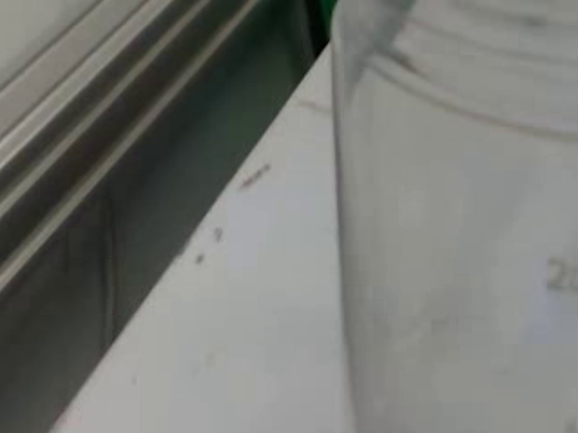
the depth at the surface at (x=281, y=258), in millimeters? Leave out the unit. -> 408
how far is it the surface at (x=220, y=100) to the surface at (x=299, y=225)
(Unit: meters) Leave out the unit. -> 0.426
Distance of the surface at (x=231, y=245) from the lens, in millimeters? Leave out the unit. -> 423
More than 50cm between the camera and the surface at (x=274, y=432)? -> no
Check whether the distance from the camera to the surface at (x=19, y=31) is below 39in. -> yes
